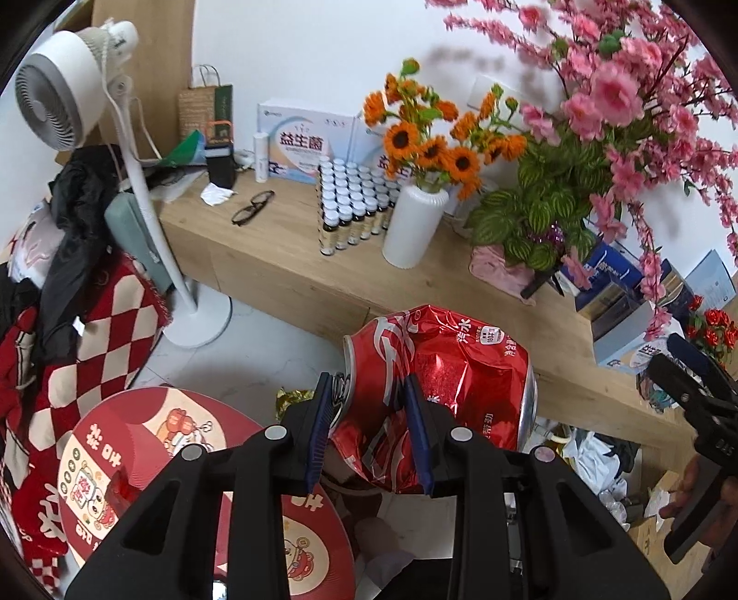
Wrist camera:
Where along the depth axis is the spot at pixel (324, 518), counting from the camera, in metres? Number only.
0.337
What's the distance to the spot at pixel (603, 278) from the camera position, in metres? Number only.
0.601
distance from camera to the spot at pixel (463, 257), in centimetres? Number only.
70.4
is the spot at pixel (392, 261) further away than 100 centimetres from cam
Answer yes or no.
No
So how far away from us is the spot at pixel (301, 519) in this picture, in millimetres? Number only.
330
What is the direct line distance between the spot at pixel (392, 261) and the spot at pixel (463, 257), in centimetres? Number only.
20.7
